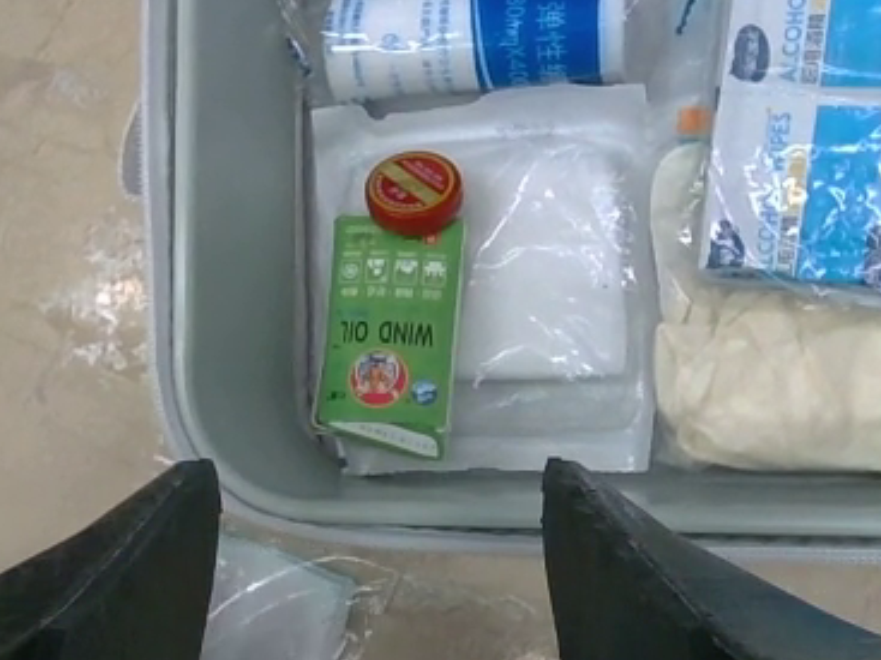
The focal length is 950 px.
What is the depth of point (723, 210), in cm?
23.7
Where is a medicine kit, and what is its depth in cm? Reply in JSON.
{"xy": [762, 78], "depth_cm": 23.3}
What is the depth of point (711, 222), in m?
0.239
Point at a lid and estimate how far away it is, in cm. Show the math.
Pixel: (416, 186)
Edge pixels: (366, 194), (462, 194)
Size in pixels = 462 - 366 = 96 px
Physical size ≈ 2.5 cm
Depth = focal length × physical size / size in pixels = 950 × 2.5 / 96 = 24.7 cm
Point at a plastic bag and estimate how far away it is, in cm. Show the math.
Pixel: (560, 272)
Edge pixels: (475, 105), (487, 467)
Size in pixels = √((487 - 475)² + (467 - 105)²) = 362 px
Physical size ≈ 10.1 cm
Depth = focal length × physical size / size in pixels = 950 × 10.1 / 362 = 26.5 cm
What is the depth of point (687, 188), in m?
0.248
